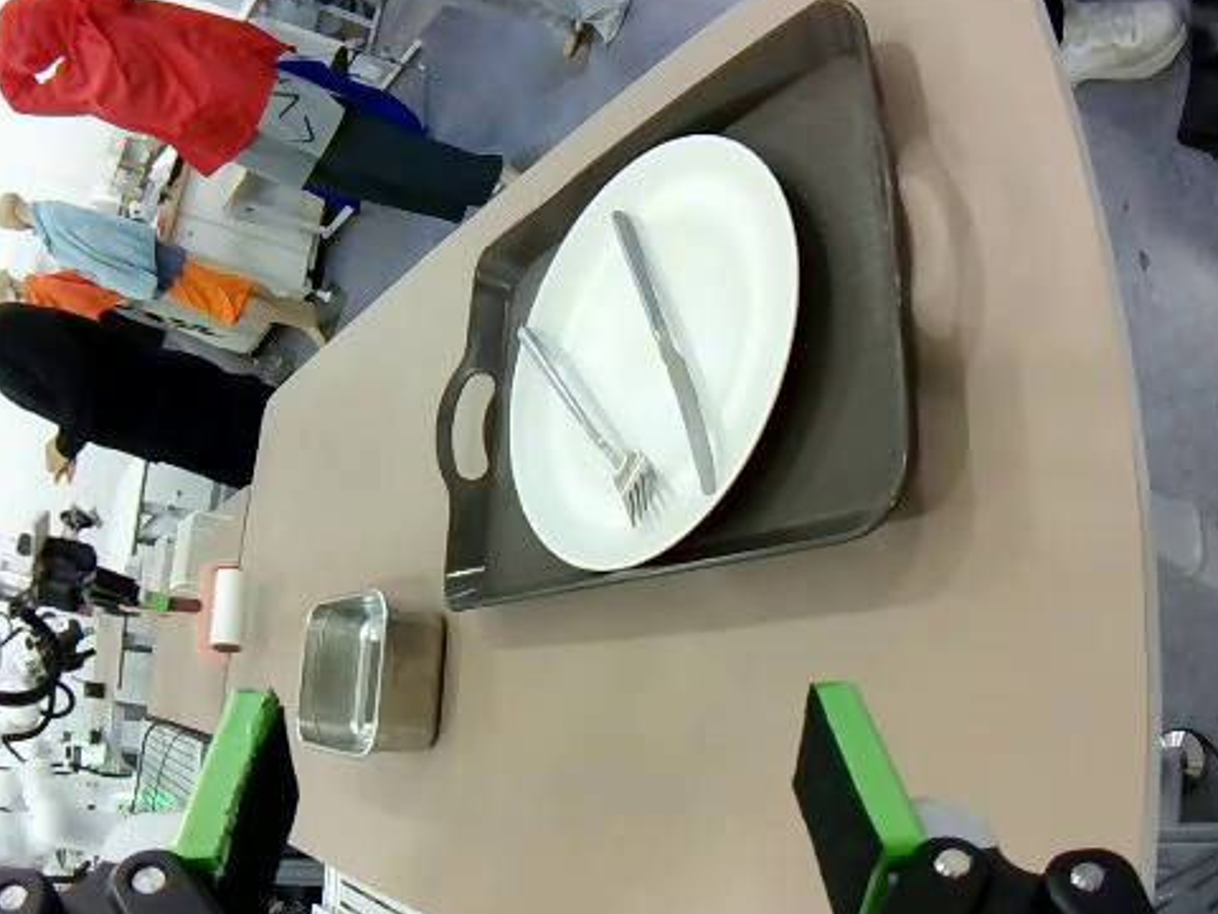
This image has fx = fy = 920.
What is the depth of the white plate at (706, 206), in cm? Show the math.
Actual size ≈ 25.6 cm
Edges: (582, 567), (725, 138)
Size in the image = √((725 - 582)² + (567 - 138)²) = 452 px
Depth = focal length × actual size / size in the image = 920 × 25.6 / 452 = 52.1 cm
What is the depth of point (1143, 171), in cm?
115.1
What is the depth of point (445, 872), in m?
0.617
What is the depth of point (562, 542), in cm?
54.1
